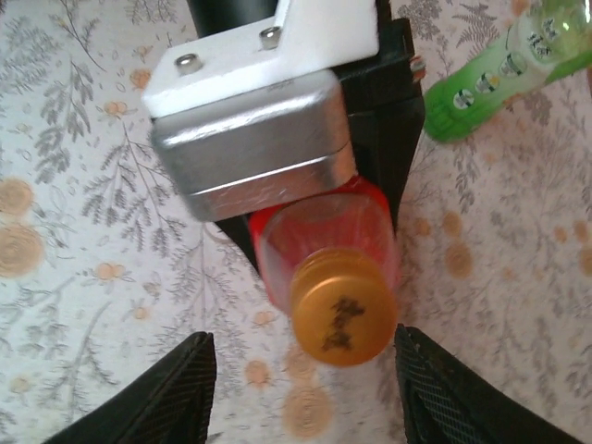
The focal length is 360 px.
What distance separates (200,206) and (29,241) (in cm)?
25.9

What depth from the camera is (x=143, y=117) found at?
31.2 centimetres

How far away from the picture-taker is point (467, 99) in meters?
0.343

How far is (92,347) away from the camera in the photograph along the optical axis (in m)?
0.268

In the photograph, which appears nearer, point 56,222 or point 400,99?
point 400,99

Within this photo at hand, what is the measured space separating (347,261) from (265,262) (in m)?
0.049

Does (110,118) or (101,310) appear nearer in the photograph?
(101,310)

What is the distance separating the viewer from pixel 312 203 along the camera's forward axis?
0.135 m

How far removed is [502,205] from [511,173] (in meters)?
0.047

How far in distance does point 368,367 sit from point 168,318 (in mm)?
184

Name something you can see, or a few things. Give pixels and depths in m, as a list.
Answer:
- red bottle (324, 231): 0.129 m
- orange cap (342, 319): 0.098 m

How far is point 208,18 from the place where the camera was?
13.2 centimetres

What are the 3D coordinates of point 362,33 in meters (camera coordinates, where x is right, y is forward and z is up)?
(0.013, 0.072, 0.039)

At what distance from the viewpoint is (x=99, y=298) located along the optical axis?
0.275 meters

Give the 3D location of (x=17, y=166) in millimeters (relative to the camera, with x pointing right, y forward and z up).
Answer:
(-216, 275, 46)

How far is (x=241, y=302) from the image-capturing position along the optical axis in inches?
12.13

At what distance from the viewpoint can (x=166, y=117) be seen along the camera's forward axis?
7.6 cm

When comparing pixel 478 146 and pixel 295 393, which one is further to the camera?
pixel 478 146
